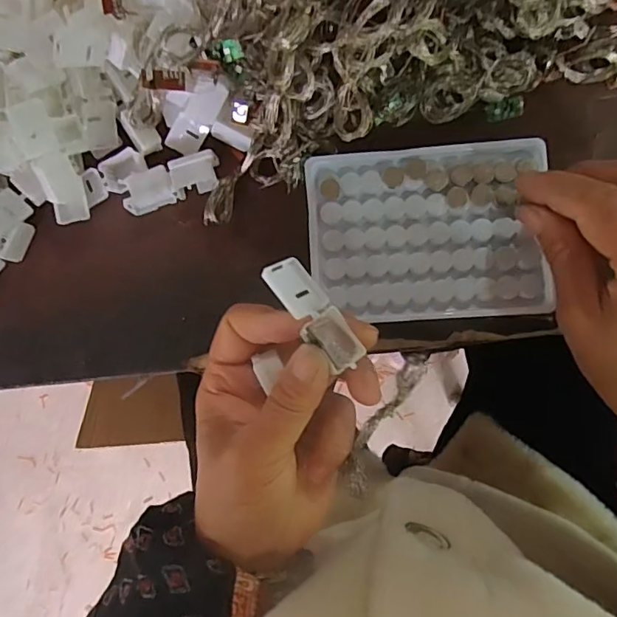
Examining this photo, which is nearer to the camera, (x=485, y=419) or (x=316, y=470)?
(x=316, y=470)

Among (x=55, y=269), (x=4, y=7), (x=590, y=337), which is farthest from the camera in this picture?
(x=55, y=269)

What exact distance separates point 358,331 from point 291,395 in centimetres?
4.0

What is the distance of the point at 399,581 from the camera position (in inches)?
8.77

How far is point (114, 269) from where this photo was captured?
0.322 m

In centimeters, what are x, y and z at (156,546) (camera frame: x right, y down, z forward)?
(-7.1, 11.2, 24.3)

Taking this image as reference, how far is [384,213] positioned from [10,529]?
1.151 meters

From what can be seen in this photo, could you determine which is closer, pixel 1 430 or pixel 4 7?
pixel 4 7

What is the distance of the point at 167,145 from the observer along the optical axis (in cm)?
31.0

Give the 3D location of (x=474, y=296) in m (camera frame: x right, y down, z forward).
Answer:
(0.090, -0.007, 0.282)

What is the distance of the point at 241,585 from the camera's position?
0.764 feet

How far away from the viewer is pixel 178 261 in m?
0.314

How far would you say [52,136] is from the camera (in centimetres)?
29.3

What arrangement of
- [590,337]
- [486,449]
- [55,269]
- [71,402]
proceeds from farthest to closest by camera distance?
[71,402]
[486,449]
[55,269]
[590,337]

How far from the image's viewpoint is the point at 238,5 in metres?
0.251

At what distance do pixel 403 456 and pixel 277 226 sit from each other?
321 millimetres

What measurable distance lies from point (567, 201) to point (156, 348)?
23.6cm

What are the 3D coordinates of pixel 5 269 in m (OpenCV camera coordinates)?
(-0.192, -0.025, 0.327)

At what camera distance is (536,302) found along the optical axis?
27.8cm

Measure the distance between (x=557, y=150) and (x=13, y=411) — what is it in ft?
3.711

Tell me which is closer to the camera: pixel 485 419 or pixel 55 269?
pixel 55 269

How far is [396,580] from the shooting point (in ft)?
0.733

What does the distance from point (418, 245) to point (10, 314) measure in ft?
0.840
